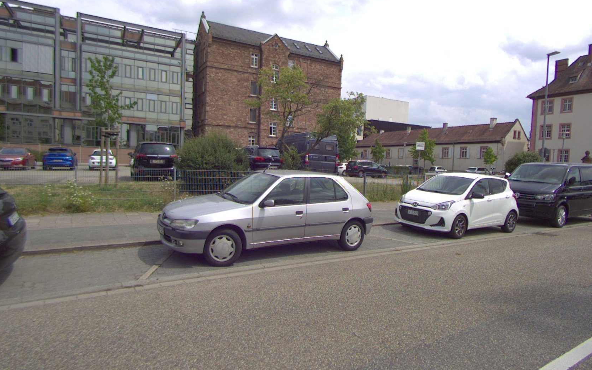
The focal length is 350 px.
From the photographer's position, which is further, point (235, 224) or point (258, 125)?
point (258, 125)

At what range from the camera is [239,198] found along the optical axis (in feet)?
18.5

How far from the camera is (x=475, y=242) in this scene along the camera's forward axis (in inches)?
301

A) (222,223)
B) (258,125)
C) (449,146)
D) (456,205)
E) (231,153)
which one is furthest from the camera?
(449,146)

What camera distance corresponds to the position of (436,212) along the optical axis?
8.25 meters

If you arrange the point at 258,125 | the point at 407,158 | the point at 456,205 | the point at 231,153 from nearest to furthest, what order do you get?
the point at 456,205
the point at 231,153
the point at 258,125
the point at 407,158

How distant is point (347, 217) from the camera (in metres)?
6.67

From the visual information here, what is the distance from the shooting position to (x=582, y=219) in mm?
11894

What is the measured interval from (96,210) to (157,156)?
19.9ft

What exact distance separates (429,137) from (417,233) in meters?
57.0

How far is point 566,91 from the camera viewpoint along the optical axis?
46.8 meters

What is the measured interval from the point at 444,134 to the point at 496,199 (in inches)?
2359

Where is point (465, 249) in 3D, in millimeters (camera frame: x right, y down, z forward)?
(3355, 1218, 6989)

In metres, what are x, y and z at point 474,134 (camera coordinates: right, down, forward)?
(29.73, -8.05, 58.50)

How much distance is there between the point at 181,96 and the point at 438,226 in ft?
144

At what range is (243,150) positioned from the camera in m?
13.4

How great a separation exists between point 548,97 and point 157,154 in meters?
54.4

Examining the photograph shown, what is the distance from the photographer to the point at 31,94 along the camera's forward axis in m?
38.2

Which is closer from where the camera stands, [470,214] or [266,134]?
[470,214]

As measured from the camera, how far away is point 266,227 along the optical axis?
5694mm

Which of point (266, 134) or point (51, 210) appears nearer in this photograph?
point (51, 210)

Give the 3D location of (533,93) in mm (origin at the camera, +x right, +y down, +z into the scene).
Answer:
(33440, -12442, 49536)

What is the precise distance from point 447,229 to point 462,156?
189ft
